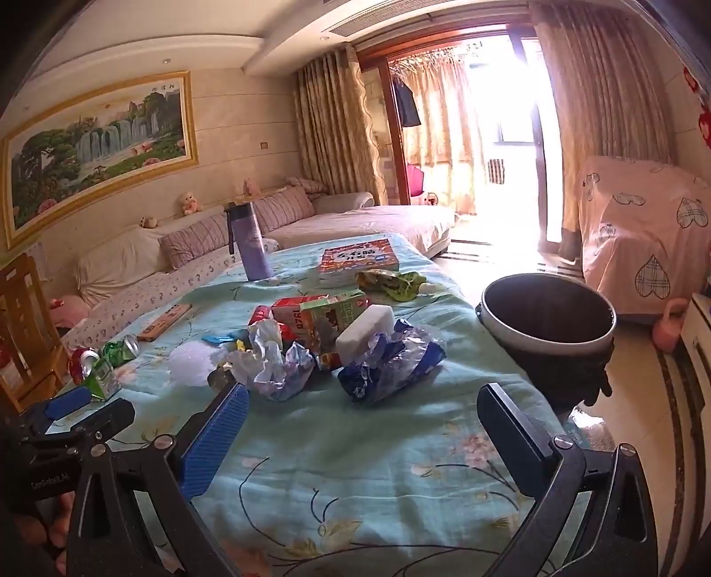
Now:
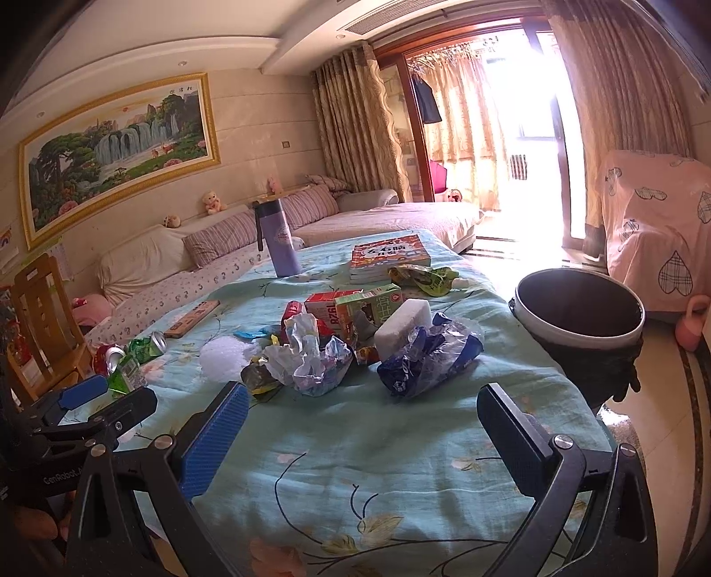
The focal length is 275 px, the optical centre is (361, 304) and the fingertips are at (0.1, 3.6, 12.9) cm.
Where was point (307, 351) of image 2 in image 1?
[268, 357]
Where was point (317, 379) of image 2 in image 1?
[278, 384]
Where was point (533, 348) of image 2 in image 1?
[498, 354]
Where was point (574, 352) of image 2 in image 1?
[542, 358]
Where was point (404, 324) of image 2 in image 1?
[365, 331]
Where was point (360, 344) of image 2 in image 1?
[324, 349]
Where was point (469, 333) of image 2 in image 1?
[430, 340]
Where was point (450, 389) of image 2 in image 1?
[411, 395]
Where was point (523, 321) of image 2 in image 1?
[489, 327]
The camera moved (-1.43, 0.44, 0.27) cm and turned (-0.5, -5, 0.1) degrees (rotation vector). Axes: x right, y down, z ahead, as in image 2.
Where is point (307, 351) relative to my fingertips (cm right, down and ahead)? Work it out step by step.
Match in image 1: (268, 357)
Lens distortion: too large to triangulate
Estimated depth ≈ 24.5 cm
Right of the camera = (x − centre x) × depth ÷ focal length = (307 − 361) × 24.5 ÷ 275 = -4.8 cm
Down from the camera = (y − centre y) × depth ÷ focal length = (351 − 304) × 24.5 ÷ 275 = 4.2 cm
Offset = (right, down, depth) − fingertips = (-4.8, 4.2, 24.5) − (0.1, 3.6, 12.9) = (-4.9, 0.6, 11.6) cm
Between the fingers? no
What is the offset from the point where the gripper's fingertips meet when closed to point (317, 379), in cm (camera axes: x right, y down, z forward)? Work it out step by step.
Match in image 1: (278, 384)
Lens distortion: too large to triangulate
Estimated depth ≈ 23.2 cm
Right of the camera ≈ -3.9 cm
Down from the camera ≈ 6.5 cm
Offset = (right, down, depth) − fingertips = (-3.9, 6.5, 23.2) − (0.1, 3.6, 12.9) = (-4.0, 2.9, 10.3) cm
Between the fingers? no
